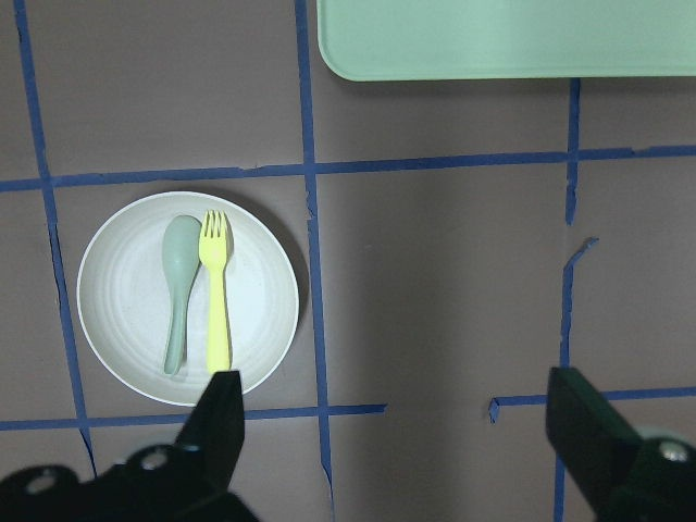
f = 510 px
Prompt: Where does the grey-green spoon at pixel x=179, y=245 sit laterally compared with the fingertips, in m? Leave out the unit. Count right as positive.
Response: -0.179

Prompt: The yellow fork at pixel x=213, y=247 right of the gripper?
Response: no

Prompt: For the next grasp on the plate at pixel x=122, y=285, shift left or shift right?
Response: left

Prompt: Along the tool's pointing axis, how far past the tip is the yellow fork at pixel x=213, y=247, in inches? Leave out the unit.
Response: 11.9

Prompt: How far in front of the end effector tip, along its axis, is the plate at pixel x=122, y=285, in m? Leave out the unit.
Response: 0.311

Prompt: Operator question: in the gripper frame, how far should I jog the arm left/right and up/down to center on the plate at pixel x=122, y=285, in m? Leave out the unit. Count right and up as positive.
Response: (-0.240, -0.052)

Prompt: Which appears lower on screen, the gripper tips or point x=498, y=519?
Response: point x=498, y=519

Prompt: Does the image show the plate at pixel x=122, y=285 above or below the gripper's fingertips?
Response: above

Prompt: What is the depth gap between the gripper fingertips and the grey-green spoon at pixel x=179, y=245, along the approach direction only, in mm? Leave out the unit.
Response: 304

